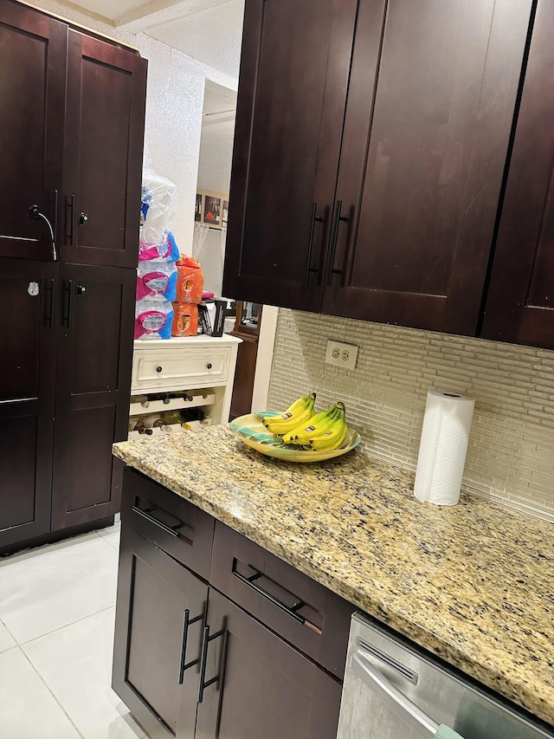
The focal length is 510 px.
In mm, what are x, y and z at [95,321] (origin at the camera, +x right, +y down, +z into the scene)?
(-836, -219, 2342)

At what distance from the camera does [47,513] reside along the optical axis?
236 cm

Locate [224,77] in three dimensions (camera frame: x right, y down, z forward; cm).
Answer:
(-34, -189, 330)

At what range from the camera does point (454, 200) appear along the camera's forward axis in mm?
1062

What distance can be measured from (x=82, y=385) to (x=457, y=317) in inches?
72.1

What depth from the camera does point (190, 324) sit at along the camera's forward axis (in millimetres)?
2988

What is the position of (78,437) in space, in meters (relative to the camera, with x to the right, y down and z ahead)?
(-0.94, 0.32, 2.40)

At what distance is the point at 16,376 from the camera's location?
84.3 inches

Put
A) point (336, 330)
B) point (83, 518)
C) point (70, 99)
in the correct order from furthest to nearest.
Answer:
point (83, 518)
point (70, 99)
point (336, 330)

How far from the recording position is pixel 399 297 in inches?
45.5

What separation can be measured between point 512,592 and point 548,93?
922 mm

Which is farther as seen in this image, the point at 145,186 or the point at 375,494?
the point at 145,186

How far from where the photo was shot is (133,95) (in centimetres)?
226

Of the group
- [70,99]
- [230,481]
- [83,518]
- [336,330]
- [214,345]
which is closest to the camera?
[230,481]

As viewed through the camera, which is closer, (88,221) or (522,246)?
(522,246)

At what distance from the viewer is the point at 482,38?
999 millimetres

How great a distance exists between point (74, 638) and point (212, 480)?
3.87 ft

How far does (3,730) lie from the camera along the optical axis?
5.10 ft

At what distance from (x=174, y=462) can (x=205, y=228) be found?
16.1 feet

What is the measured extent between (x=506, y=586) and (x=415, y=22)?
3.86 feet

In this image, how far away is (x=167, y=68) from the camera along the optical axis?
9.62ft

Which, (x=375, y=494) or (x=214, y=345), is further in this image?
(x=214, y=345)

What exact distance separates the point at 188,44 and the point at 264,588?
2981 mm
